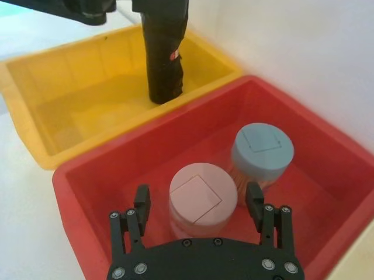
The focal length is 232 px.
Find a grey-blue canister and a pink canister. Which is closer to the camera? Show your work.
Grey-blue canister: pixel (261, 148), depth ≈ 19.4 cm
Pink canister: pixel (203, 194), depth ≈ 16.5 cm
Compare the depths: 16.5 < 19.4
Closer to the camera: pink canister
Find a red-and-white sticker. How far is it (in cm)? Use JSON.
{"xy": [173, 56], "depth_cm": 28.6}
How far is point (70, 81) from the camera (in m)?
0.330
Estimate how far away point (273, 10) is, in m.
0.244
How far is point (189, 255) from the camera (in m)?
0.105
